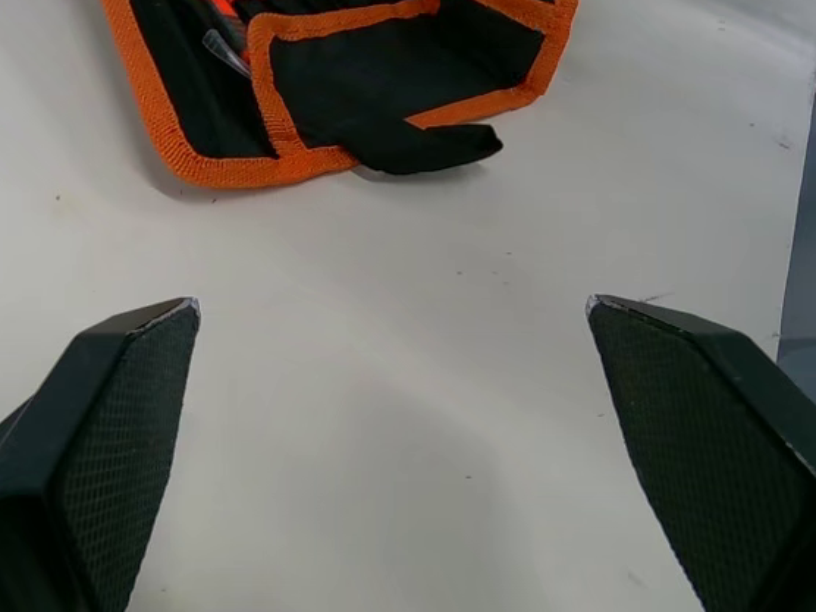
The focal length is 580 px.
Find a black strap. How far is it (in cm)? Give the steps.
Position in the image: (427, 148)
Opposite edges: (300, 130), (489, 156)
Size in the image = sqrt((489 - 300)^2 + (156 - 130)^2) = 191 px
Real size ≈ 6.5 cm
Depth = focal length * real size / size in the image = 580 * 6.5 / 191 = 19.7 cm
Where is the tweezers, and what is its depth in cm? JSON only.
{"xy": [223, 46], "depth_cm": 19.6}
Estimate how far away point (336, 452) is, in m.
0.139
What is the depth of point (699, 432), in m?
0.071
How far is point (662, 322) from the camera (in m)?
0.080
